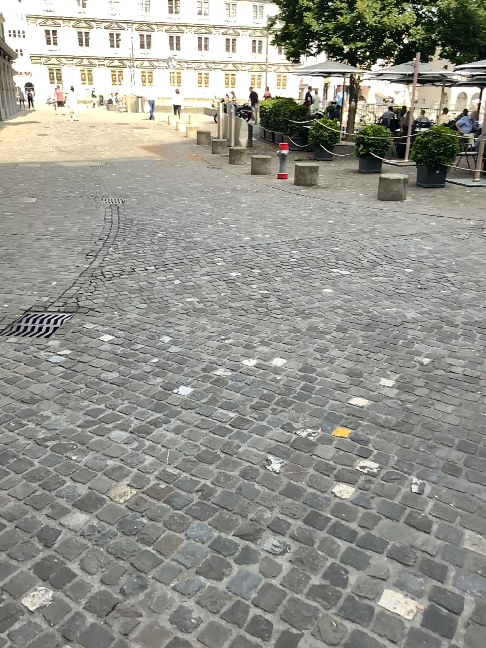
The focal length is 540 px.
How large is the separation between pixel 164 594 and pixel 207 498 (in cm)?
49

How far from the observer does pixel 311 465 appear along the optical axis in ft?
7.87

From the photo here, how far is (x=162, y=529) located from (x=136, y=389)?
1.17 m

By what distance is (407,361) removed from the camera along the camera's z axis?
339cm

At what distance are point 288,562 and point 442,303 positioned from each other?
123 inches

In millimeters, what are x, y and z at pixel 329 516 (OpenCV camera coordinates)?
(338, 774, 2090)

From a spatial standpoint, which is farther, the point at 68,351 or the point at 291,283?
the point at 291,283

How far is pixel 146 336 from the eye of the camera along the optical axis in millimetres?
3836

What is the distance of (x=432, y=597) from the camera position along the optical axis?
1.74 metres

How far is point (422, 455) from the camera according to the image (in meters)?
2.45

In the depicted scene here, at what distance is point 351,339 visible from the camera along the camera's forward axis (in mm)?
3734

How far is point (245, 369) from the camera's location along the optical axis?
332 centimetres

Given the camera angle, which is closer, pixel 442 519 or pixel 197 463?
pixel 442 519

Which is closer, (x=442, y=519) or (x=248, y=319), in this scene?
(x=442, y=519)

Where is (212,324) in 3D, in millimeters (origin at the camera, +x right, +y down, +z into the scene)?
(-221, 53, 4047)

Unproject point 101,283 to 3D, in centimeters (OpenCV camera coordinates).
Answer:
(-131, -31, 500)

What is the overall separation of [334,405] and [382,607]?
1.28 m

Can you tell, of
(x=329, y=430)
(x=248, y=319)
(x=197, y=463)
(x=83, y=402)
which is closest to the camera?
(x=197, y=463)

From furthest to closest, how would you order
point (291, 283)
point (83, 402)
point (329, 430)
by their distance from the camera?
point (291, 283), point (83, 402), point (329, 430)

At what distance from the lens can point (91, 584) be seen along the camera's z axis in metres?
1.77

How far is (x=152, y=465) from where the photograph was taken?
7.89 ft

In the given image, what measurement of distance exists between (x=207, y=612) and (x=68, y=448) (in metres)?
1.14

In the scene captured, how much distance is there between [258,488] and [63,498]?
2.61ft
